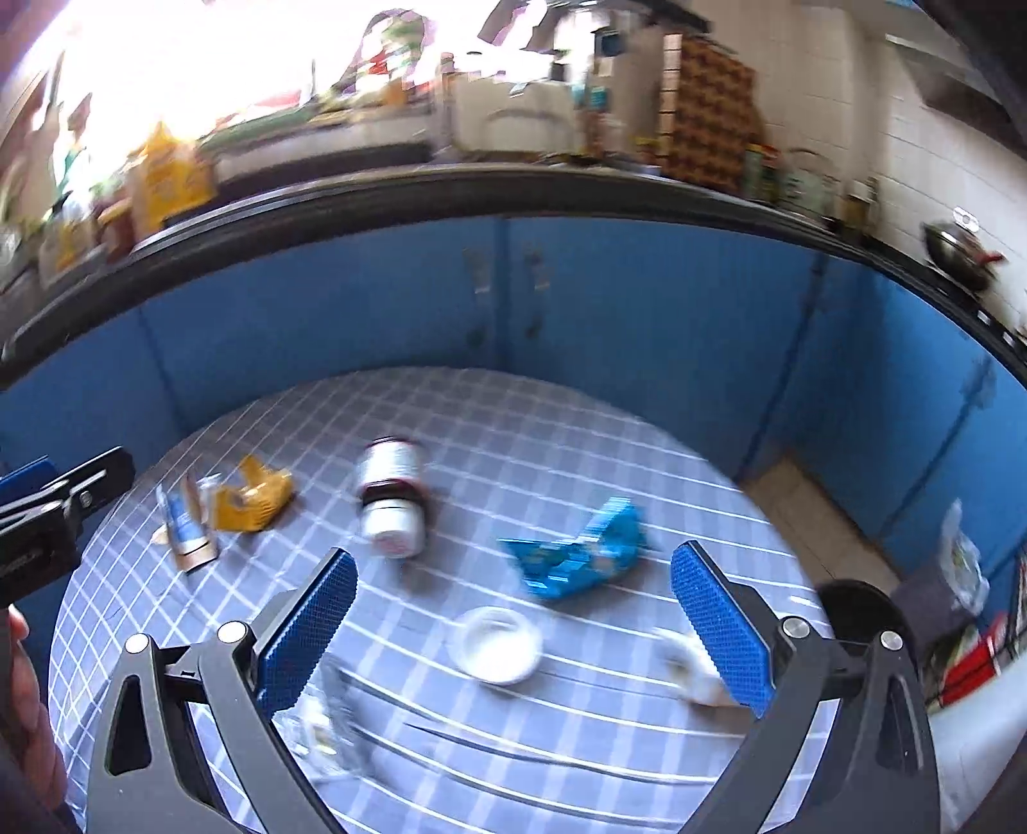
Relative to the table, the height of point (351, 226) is 145 mm.
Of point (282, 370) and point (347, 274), point (282, 370) is lower.
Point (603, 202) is 152 mm above the table.
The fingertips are 90 mm off the table.
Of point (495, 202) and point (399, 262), point (399, 262) is lower.
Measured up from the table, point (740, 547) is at 0 mm.
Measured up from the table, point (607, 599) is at 0 mm.
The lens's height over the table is 203 mm.
